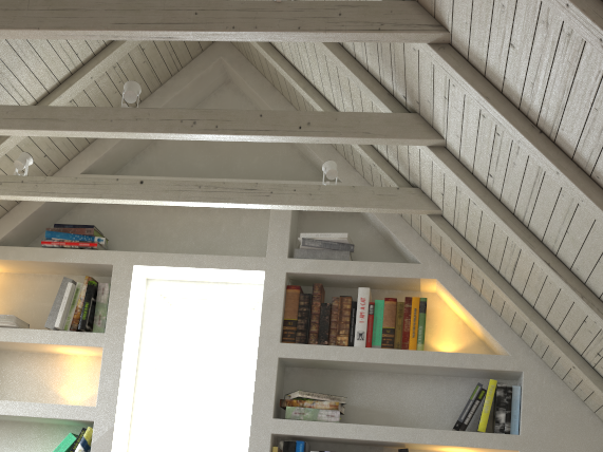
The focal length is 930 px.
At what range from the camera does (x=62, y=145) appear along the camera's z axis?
4.30m

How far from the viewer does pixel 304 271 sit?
4097 millimetres

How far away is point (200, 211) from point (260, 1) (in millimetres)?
2052

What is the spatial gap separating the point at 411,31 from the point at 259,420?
1998 millimetres

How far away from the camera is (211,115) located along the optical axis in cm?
312

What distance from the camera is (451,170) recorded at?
300 centimetres

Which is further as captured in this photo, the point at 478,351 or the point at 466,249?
the point at 478,351

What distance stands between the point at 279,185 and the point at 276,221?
0.54m

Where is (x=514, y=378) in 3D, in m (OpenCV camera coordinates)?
(0.93, 0.65, 3.97)

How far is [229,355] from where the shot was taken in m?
4.39

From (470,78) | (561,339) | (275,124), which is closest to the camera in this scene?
(470,78)

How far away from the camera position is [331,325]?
13.3 feet

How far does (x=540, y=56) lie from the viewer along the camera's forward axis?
2.12 meters

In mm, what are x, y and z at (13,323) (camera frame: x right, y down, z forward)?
(-1297, 436, 4173)

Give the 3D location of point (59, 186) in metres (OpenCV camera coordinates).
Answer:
(-0.96, -0.15, 3.79)

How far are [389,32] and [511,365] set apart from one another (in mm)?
1859

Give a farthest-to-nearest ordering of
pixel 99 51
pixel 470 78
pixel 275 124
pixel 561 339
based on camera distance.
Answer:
1. pixel 99 51
2. pixel 561 339
3. pixel 275 124
4. pixel 470 78

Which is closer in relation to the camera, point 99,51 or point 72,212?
point 99,51

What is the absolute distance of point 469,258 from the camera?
11.5ft

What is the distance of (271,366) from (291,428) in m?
0.28

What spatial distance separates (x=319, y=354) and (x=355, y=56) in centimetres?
135

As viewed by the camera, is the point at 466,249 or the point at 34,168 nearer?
the point at 466,249

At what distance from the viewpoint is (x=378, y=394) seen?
160 inches
